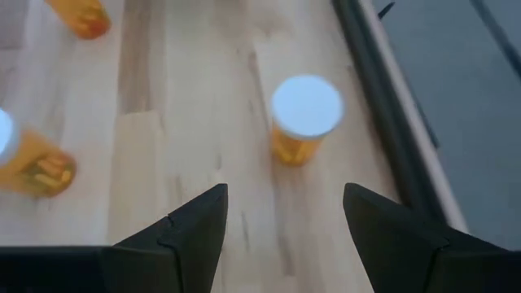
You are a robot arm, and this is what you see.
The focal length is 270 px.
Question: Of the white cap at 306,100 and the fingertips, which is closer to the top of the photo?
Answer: The white cap at 306,100

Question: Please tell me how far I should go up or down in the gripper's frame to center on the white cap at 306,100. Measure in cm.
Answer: Up 2.5 cm

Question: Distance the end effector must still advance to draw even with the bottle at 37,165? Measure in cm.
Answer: Approx. 6.3 cm

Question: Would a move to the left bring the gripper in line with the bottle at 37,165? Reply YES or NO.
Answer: YES

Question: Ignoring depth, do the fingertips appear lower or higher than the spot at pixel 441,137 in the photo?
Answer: Lower

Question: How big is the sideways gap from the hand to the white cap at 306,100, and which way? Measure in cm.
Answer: Right 1.7 cm

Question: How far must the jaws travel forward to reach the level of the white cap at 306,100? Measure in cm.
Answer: Approx. 7.1 cm

